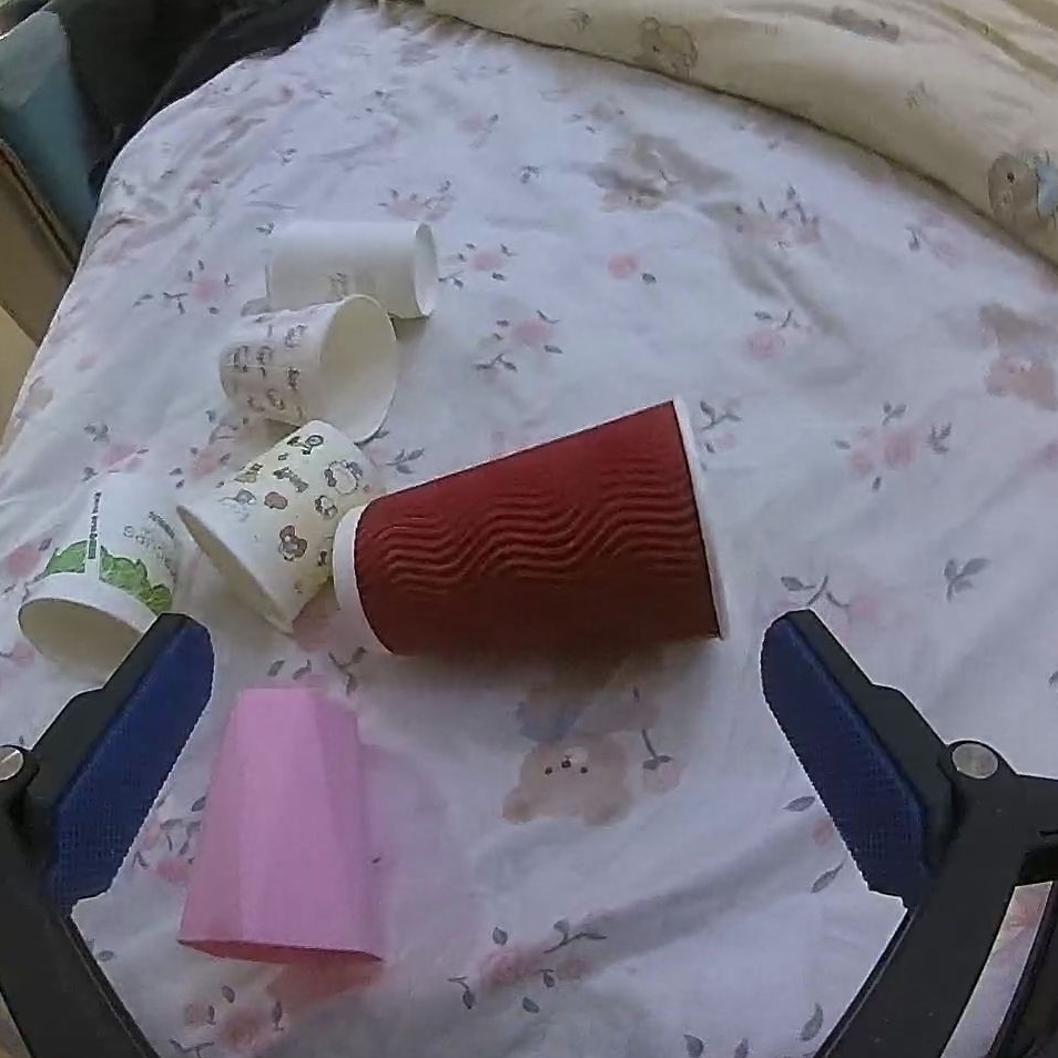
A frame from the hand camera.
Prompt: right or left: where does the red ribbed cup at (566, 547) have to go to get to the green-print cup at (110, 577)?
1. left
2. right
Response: 1

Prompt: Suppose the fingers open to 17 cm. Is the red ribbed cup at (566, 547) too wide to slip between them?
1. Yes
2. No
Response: 2

